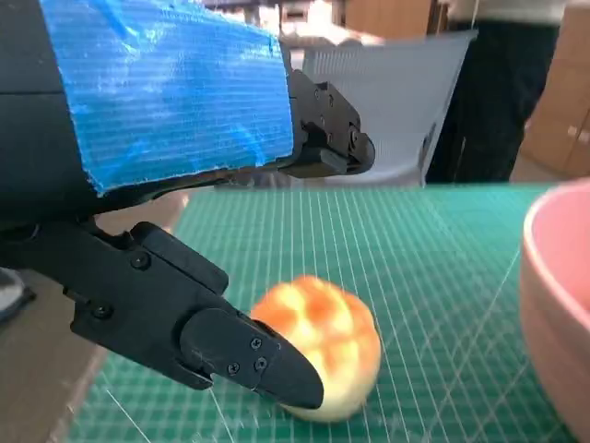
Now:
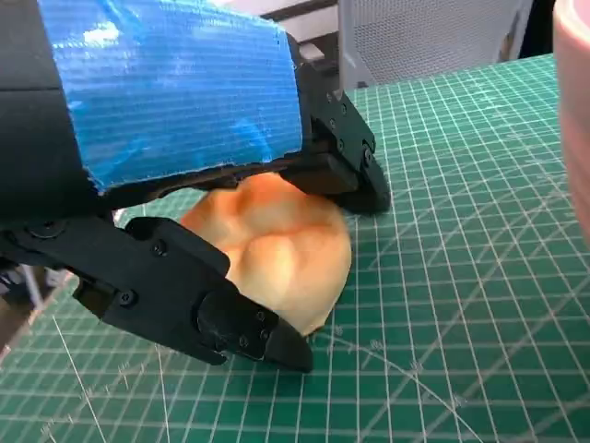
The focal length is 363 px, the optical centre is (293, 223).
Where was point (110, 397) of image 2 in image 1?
out of view
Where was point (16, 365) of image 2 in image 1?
[82, 436]
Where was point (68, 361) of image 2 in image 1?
[138, 432]
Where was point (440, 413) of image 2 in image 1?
out of view
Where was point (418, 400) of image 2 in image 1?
out of view
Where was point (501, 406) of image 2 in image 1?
out of view
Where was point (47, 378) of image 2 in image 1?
out of view
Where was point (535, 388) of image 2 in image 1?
out of view
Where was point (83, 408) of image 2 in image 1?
out of view
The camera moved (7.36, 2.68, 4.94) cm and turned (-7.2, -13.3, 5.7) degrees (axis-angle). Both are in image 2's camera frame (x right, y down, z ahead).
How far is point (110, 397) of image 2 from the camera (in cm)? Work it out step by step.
Same point in image 1: out of view, so can't triangulate
Depth ≈ 13.5 cm
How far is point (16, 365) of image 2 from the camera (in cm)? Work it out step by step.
Same point in image 1: (82, 436)
Lens distortion: small
Without the rotation = (82, 436) rotated by (7.2, 13.3, -5.7) degrees = (208, 376)
Parallax in x = 208 − 16 = 192 px
Pixels from centre = 208 − 293 = -85 px
Depth = (focal length × move right − pixels from centre × move ahead) ÷ parallax = (363 × 7.36 − (-85) × 4.94) ÷ 192 = (2671.68 − (-419.9)) ÷ 192 = 3091.58 ÷ 192 = 16.1 cm
